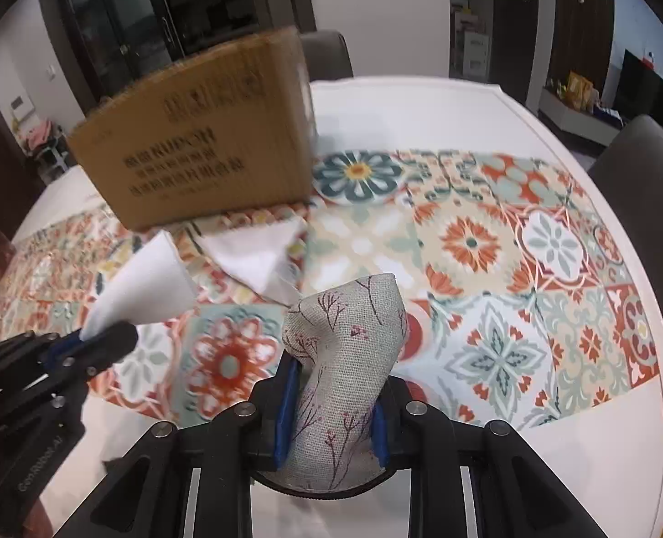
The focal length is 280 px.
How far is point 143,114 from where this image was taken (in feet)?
0.534

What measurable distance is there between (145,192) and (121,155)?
0.050 m

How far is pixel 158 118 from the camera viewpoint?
0.556 ft

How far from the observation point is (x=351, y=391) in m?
0.078

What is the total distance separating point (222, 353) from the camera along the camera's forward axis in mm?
182

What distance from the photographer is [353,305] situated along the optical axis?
0.305ft

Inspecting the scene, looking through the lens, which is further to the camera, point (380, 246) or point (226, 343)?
point (380, 246)

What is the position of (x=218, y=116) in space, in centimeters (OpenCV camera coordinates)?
(-8.4, -11.5, 17.6)

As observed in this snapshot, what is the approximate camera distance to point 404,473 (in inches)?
4.93

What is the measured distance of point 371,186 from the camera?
0.262 meters

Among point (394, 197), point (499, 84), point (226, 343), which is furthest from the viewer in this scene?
point (499, 84)

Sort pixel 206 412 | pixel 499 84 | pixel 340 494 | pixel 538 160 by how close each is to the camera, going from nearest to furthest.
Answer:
1. pixel 340 494
2. pixel 206 412
3. pixel 538 160
4. pixel 499 84

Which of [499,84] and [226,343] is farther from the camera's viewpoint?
[499,84]

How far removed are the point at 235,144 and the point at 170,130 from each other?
2.32 inches

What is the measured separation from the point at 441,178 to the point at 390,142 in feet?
0.285

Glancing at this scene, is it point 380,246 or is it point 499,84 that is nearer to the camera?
point 380,246

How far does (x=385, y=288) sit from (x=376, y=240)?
127 mm

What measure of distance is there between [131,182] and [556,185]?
0.462 meters

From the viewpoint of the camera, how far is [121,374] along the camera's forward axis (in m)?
0.179

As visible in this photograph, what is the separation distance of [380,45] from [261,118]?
120.6cm

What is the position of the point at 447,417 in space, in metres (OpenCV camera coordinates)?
(0.034, 0.043, 0.069)

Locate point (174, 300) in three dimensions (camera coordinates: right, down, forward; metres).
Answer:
(-0.081, 0.015, 0.128)

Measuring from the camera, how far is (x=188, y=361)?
181 mm
